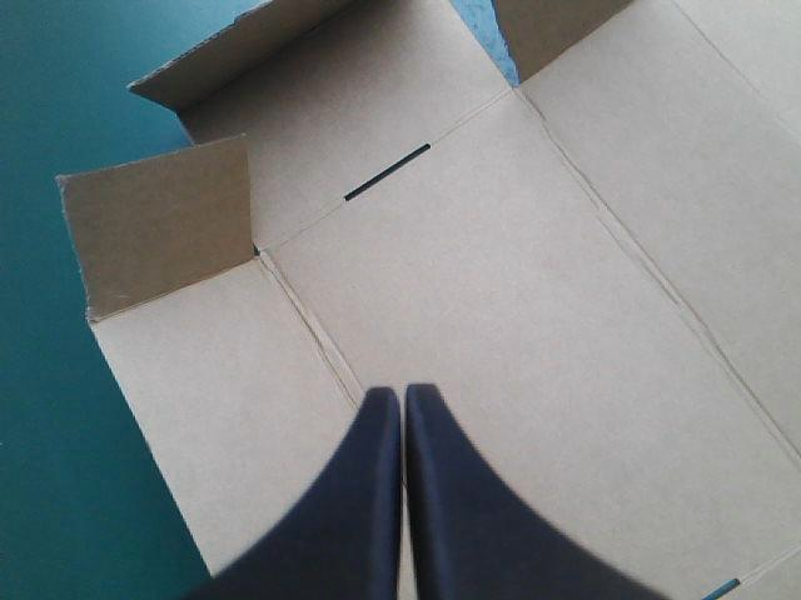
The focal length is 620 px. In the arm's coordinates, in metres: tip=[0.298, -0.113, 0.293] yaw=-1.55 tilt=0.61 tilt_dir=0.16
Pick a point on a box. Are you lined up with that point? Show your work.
Box: pixel (526, 301)
Spot straight below the gripper: (442, 421)
Error right in the picture ≈ 0.049 m
Error up in the picture ≈ 0.063 m
Picture right, in the arm's axes = (cos(yaw), sin(yaw)) = (cos(-1.55), sin(-1.55)) = (0.021, -1.000)
Picture up, in the arm's axes = (-sin(yaw), cos(yaw)) = (1.000, 0.021)
Move = error right * picture right + error up * picture up = 0.049 * (0.021, -1.000) + 0.063 * (1.000, 0.021) = (0.064, -0.048) m
New position = tip + move = (0.298, -0.113) + (0.064, -0.048) = (0.362, -0.161) m
Length of the move = sqrt(0.064^2 + (-0.048)^2) = 0.080 m
Lined up (within 0.02 m)? 0.080 >= 0.02, so no
